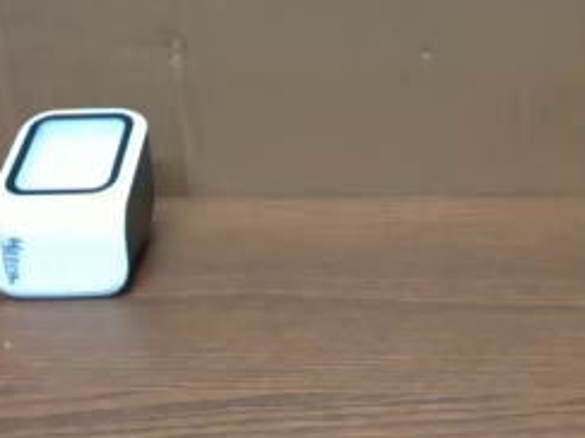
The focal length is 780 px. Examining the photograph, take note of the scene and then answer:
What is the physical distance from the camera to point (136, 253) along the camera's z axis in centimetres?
54.2

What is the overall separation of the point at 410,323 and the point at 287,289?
0.089 meters

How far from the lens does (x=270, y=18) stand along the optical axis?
0.599 m

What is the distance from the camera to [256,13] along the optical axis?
599 mm

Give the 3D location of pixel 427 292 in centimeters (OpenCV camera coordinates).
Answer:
(8.7, 4.7, 49.4)

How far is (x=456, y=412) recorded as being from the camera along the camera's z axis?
38.5cm

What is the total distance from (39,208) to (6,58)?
196 mm

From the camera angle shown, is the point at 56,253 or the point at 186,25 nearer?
the point at 56,253

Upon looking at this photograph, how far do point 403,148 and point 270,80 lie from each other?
0.387 feet

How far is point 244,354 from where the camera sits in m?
0.446

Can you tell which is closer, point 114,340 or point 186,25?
point 114,340

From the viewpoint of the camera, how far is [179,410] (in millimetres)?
405

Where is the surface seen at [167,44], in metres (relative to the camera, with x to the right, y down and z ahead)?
(-0.095, -0.135, 0.619)

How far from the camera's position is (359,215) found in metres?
0.611

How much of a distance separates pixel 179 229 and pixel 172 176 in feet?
0.246

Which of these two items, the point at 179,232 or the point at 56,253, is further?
the point at 179,232

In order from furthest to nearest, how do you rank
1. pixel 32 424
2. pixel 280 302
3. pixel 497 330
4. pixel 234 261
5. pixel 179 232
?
1. pixel 179 232
2. pixel 234 261
3. pixel 280 302
4. pixel 497 330
5. pixel 32 424

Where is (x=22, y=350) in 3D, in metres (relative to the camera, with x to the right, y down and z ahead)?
(-0.154, 0.076, 0.469)

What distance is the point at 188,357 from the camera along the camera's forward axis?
0.448 m

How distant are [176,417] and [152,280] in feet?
0.496

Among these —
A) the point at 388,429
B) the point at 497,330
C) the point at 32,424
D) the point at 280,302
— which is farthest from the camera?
the point at 280,302

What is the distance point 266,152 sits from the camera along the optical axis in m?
0.646

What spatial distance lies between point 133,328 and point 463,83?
1.013 ft
